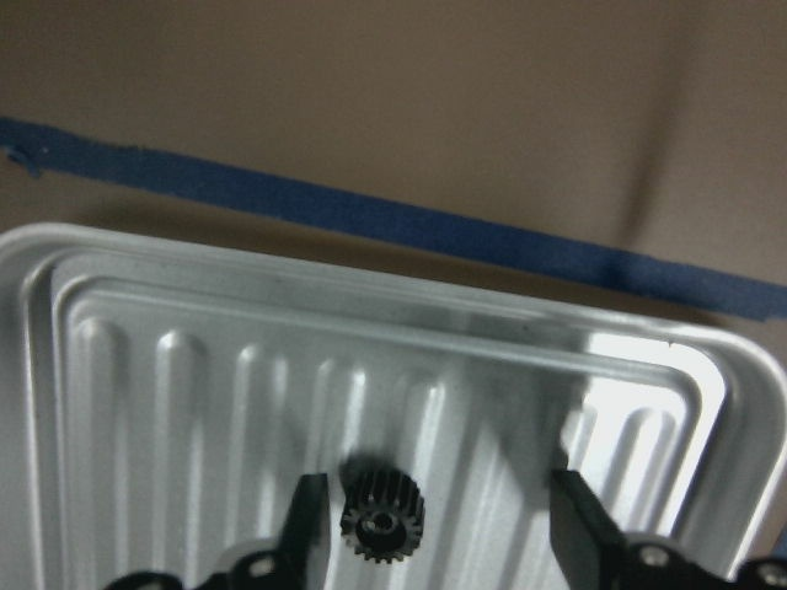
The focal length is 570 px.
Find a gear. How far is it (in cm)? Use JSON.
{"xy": [384, 507], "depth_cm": 14.7}
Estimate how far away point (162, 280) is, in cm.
14.0
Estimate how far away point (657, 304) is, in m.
0.142
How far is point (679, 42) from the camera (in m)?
0.122
